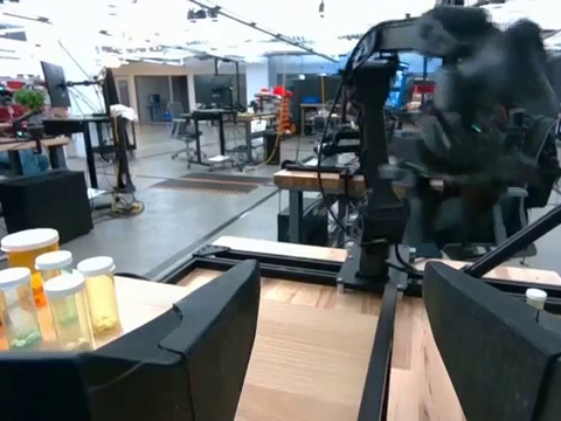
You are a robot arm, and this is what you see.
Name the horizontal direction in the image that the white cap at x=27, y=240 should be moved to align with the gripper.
right
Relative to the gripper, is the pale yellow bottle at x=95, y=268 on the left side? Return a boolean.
true
